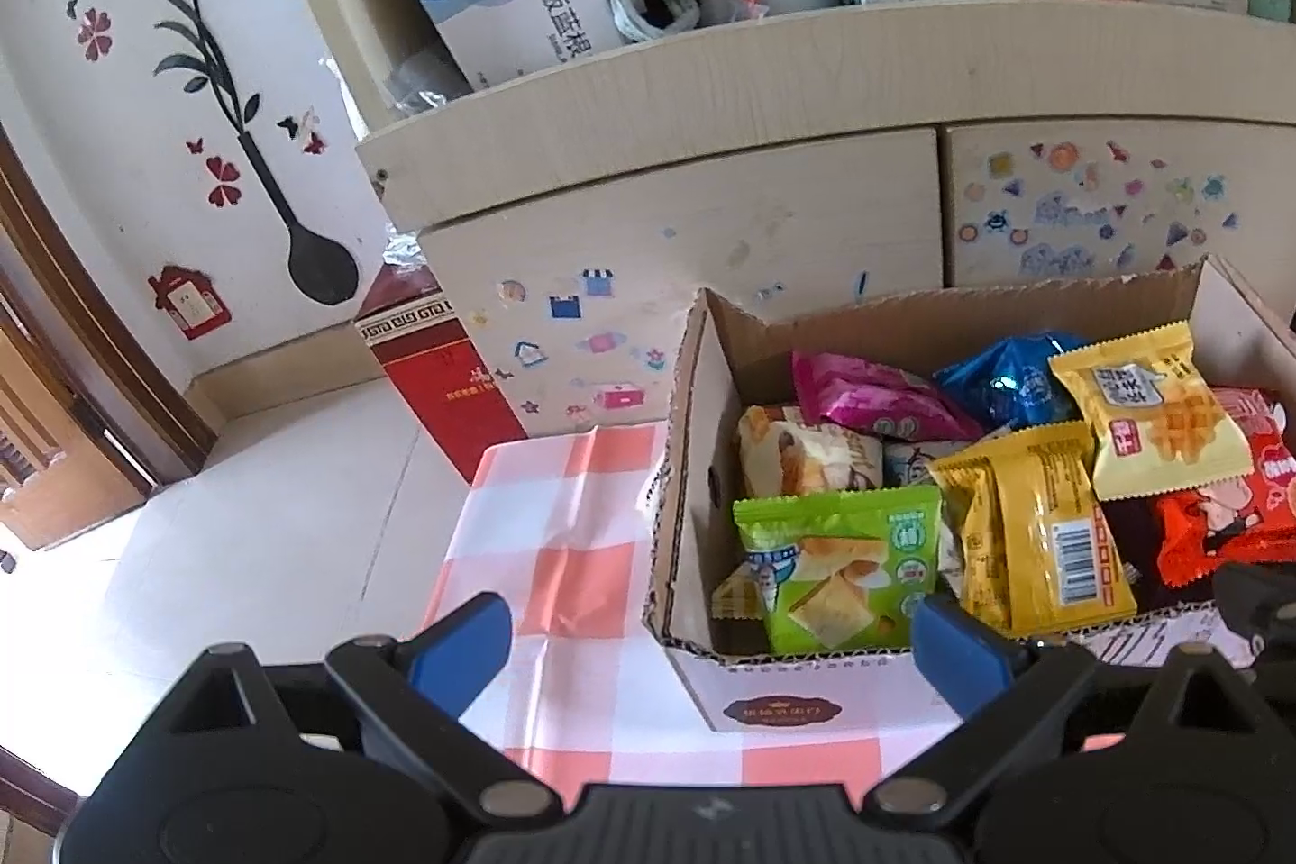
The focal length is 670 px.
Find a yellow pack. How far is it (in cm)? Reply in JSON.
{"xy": [1163, 433], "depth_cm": 20.6}
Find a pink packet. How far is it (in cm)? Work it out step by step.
Pixel: (853, 393)
Edge pixels: (795, 384), (962, 412)
Apparent size = sqrt((962 - 795)^2 + (412 - 384)^2) = 169 px
True size ≈ 8.2 cm
Distance from the camera = focal length * true size / apparent size = 670 * 8.2 / 169 = 32.5 cm
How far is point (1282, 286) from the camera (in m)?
0.304
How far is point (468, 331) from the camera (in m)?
0.362
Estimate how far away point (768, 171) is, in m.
0.288
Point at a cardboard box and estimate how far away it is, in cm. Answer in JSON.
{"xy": [733, 364], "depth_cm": 36.1}
